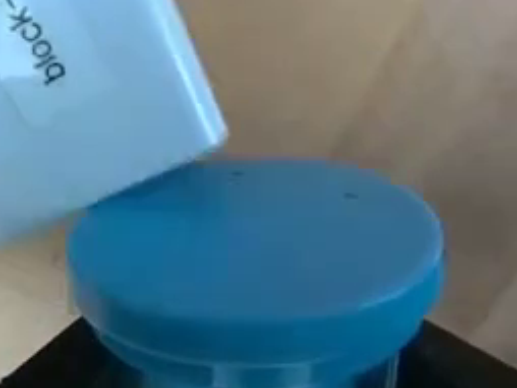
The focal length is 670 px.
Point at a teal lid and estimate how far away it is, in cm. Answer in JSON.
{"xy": [257, 267], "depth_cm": 7.3}
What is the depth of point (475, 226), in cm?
11.7
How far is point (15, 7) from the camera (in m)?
0.08
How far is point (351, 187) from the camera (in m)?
0.09
